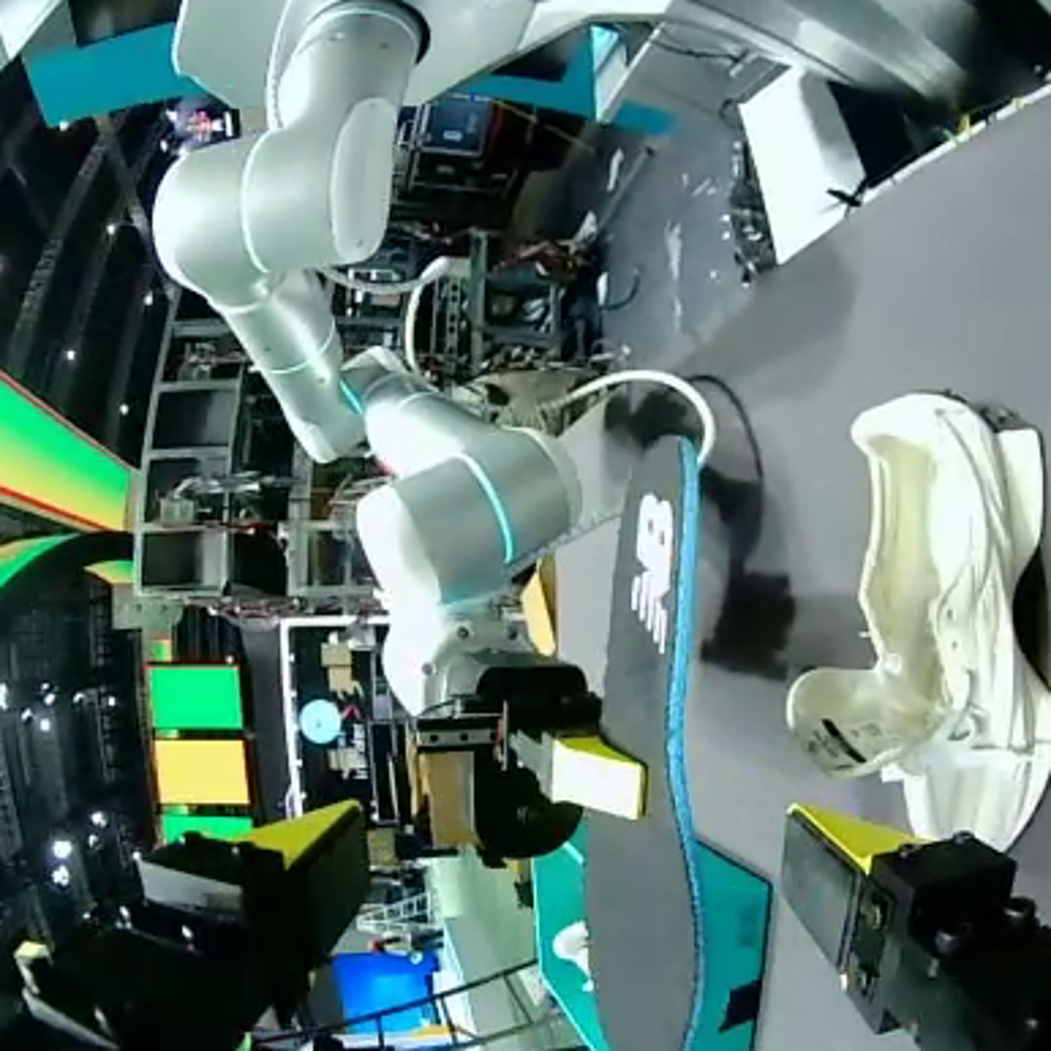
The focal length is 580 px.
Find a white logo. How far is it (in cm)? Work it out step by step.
Location: (654, 543)
Edges: (649, 629), (657, 499)
Span in pixels = √((657 − 649)² + (629 − 499)²) = 130 px
True span ≈ 4.8 cm
Distance = focal length × true span / span in pixels = 580 × 4.8 / 130 = 21.4 cm
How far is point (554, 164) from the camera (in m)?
3.272
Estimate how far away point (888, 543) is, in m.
0.311
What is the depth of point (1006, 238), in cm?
25.4
